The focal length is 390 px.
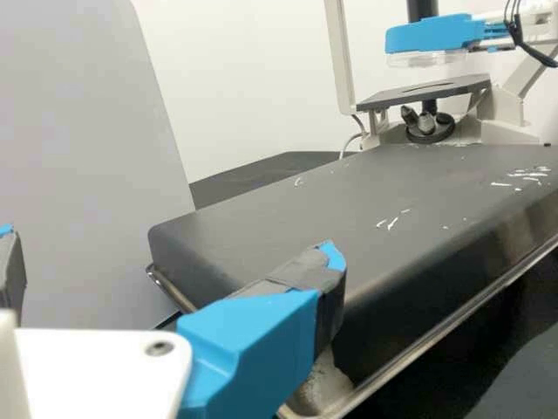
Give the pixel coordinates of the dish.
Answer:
(427, 58)

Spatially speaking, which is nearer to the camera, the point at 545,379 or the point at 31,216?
the point at 545,379

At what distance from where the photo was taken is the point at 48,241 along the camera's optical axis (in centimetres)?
29.6

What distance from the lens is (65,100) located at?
0.297m

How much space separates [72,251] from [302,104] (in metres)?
0.660

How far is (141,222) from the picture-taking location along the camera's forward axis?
340 mm

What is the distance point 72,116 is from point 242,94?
601 mm

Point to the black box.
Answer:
(393,219)

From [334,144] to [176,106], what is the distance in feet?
1.122

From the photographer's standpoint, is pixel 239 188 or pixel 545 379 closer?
pixel 545 379

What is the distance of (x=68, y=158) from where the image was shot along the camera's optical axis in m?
0.300

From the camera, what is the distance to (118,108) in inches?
12.67

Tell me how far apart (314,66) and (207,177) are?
327 millimetres

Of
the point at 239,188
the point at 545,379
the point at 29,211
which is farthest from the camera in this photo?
the point at 239,188

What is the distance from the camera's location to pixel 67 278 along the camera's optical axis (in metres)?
0.306

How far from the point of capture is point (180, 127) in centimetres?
79.9

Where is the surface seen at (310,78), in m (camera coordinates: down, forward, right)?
(-0.282, 0.838, 0.072)

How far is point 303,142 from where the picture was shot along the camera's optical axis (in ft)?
2.951

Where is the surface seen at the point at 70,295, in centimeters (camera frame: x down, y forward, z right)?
(6.6, 30.8, -16.2)
